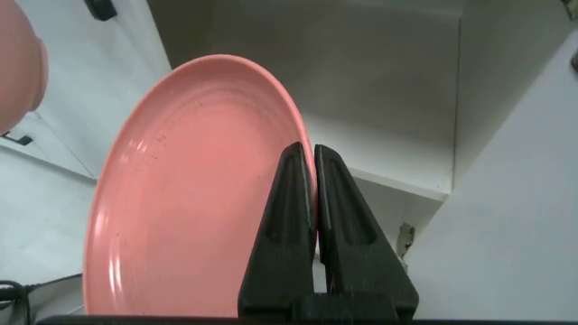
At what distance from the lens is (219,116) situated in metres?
0.178

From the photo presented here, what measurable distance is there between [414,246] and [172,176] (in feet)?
1.281

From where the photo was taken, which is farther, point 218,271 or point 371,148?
point 371,148

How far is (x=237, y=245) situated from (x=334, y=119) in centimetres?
35.5

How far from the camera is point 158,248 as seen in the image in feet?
0.625

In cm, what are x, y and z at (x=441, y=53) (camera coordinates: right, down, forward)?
(30.7, -21.9, 59.4)

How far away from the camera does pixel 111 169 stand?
0.691ft

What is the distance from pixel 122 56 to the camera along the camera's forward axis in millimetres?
343

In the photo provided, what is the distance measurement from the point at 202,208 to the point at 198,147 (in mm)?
38

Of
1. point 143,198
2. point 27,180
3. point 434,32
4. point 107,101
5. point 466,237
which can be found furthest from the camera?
point 27,180

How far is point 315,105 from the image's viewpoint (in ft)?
1.651

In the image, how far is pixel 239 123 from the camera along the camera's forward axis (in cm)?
16.9

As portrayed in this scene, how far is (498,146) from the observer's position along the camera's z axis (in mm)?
250

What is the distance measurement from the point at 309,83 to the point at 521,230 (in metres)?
0.414

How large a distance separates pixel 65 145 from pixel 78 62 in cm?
29.5

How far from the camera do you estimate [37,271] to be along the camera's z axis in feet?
2.468

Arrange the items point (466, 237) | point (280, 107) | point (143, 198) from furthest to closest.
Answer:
point (466, 237), point (143, 198), point (280, 107)

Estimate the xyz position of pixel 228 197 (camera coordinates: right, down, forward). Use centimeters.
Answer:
(-3.4, 1.9, 16.8)

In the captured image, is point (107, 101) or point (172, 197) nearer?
point (172, 197)

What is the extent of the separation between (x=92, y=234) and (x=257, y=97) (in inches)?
5.90

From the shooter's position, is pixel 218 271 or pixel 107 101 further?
pixel 107 101

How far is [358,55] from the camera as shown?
0.601 metres

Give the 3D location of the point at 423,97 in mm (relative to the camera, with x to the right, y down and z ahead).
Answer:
(233, -114, 512)
